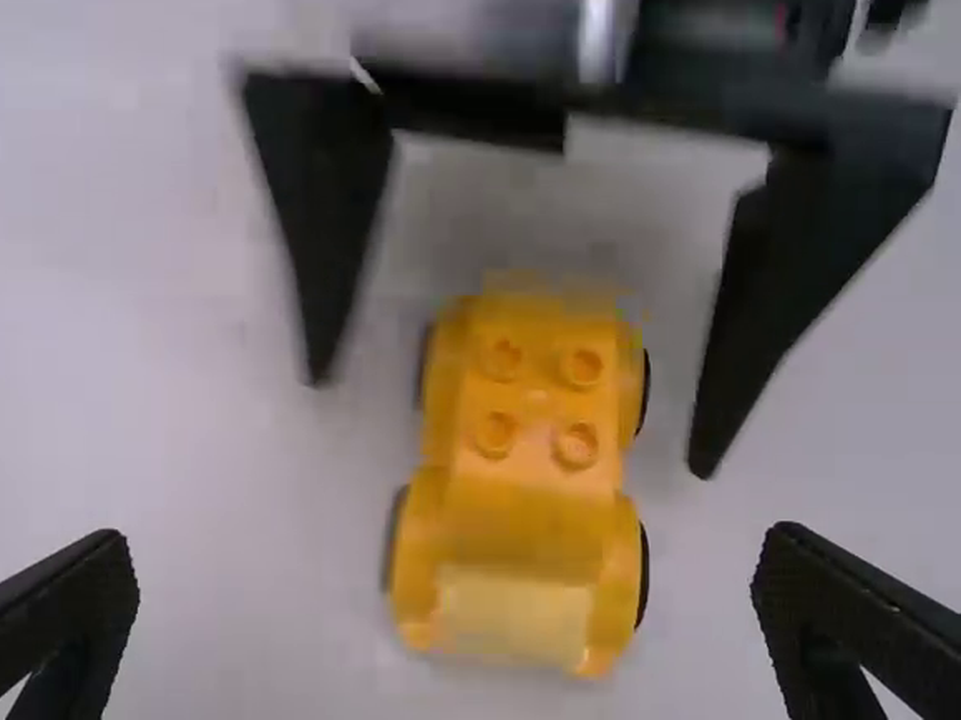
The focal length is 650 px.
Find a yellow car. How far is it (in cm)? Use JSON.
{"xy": [520, 553], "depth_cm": 12.3}
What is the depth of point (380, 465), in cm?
17.6
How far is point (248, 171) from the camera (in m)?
0.222
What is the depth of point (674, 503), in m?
0.171
